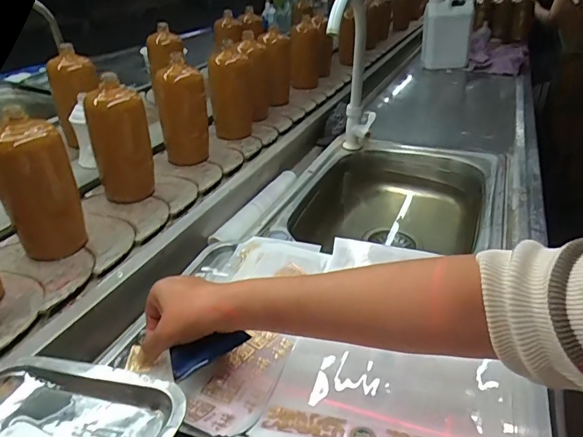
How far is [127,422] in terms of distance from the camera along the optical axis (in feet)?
1.172

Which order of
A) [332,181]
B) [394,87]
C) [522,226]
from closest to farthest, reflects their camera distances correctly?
[522,226] < [332,181] < [394,87]

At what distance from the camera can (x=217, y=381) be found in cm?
43.7

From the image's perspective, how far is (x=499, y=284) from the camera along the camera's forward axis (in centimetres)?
30.6

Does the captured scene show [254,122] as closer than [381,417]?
No

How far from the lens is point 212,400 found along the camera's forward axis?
0.420 meters

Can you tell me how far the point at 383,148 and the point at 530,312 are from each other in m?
0.731

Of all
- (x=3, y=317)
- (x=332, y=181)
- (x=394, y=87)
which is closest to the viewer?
(x=3, y=317)

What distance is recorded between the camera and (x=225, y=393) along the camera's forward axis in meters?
0.428

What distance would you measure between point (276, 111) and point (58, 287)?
0.723m

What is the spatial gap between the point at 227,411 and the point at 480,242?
0.407 meters

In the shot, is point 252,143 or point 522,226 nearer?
point 522,226

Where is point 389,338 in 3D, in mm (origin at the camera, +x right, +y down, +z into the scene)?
(78, 96, 362)

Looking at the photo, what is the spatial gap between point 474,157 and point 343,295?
0.664 m

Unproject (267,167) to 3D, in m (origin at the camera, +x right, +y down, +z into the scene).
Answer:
(-0.042, -0.091, 0.812)

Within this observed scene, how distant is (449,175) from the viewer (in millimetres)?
943

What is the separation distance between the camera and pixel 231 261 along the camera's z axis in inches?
23.99

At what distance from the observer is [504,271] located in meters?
0.307

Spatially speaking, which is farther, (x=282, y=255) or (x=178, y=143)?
(x=178, y=143)

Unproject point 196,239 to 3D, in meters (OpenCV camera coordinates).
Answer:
(-0.145, 0.032, 0.700)

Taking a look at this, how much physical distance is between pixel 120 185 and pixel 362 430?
53.8 cm

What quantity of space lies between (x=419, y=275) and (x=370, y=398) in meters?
0.135

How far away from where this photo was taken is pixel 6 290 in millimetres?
548
